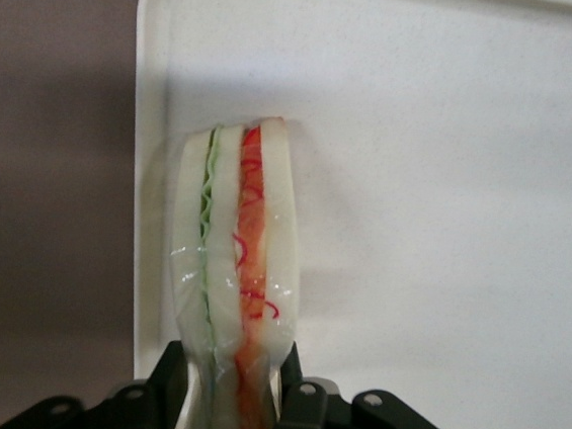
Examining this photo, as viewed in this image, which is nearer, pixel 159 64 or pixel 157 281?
pixel 159 64

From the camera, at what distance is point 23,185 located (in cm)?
20.1

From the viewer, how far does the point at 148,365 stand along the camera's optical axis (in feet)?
0.77

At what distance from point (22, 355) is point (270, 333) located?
200mm

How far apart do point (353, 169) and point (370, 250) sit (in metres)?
0.05

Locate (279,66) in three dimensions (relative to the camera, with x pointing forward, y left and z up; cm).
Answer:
(18.0, 0.3, 6.8)

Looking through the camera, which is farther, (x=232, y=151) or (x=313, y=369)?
(x=313, y=369)

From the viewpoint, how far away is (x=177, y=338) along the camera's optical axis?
0.23 metres

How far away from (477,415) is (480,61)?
0.22 metres

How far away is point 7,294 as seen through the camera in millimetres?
223

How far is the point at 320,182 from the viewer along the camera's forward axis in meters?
0.20

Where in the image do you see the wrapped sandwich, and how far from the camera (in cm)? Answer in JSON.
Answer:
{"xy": [237, 277], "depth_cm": 12.7}

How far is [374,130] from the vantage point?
7.49 inches

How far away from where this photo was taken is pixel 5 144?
0.635ft

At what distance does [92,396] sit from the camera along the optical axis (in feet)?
0.82

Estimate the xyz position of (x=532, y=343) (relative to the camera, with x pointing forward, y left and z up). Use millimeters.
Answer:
(235, -149, -78)

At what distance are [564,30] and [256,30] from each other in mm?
137

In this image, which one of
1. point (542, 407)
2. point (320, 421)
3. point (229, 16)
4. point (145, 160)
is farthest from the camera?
point (542, 407)
